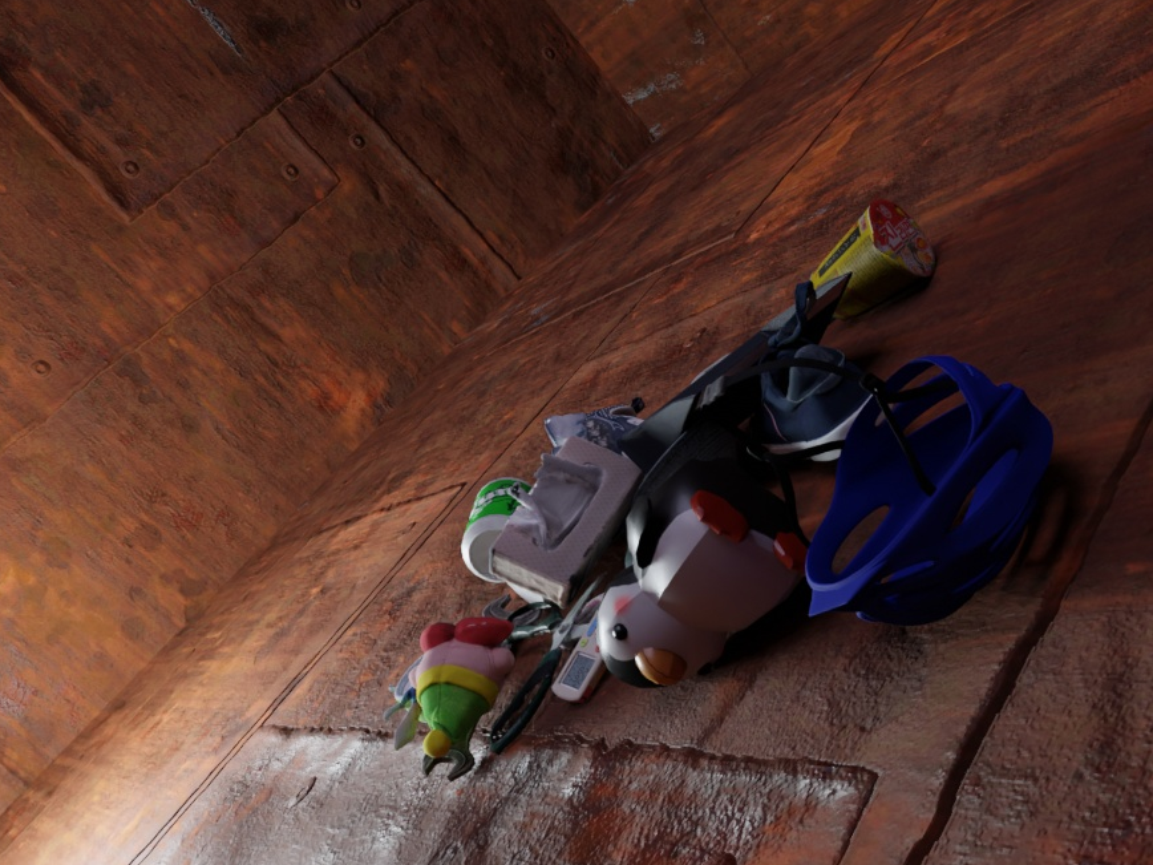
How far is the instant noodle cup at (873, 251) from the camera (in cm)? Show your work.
Endpoints: (816, 287), (912, 218)
Physical size ≈ 12.9 cm
Size in pixels = √((912 - 816)² + (287 - 218)²) = 118 px
Focal length ≈ 1220 px
Distance = focal length × physical size / size in pixels = 1220 × 12.9 / 118 = 133.4 cm
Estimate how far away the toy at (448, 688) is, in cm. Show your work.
Endpoints: (480, 616), (433, 760)
Physical size ≈ 14.3 cm
Size in pixels = √((480 - 433)² + (760 - 616)²) = 151 px
Distance = focal length × physical size / size in pixels = 1220 × 14.3 / 151 = 115.5 cm
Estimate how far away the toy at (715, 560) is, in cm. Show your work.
Endpoints: (603, 661), (779, 497)
Physical size ≈ 18.9 cm
Size in pixels = √((779 - 603)² + (661 - 497)²) = 241 px
Distance = focal length × physical size / size in pixels = 1220 × 18.9 / 241 = 95.7 cm
